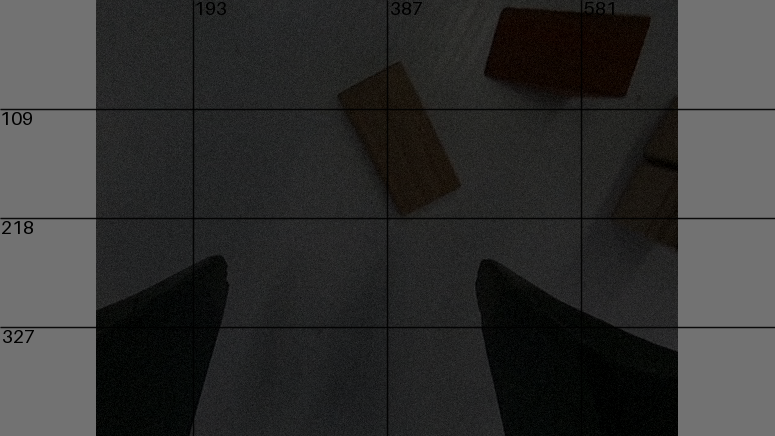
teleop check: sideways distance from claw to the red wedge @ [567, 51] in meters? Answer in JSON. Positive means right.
{"right_m": 0.083}
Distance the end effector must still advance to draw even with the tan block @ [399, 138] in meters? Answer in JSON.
{"result_m": 0.071}
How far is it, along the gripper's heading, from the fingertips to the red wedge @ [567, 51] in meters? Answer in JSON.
{"result_m": 0.085}
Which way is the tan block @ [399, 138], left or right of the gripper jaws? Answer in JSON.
{"result": "right"}
